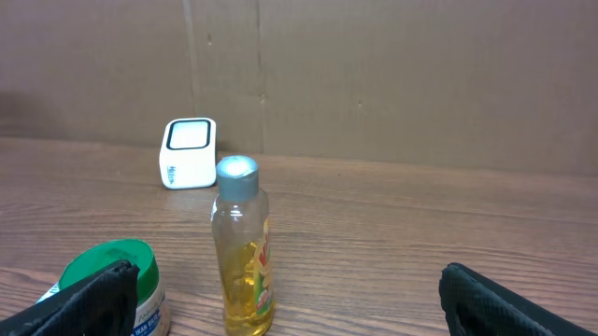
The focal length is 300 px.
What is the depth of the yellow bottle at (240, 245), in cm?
23.7
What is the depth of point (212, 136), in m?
0.534
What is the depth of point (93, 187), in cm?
51.7
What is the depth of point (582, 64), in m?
0.495
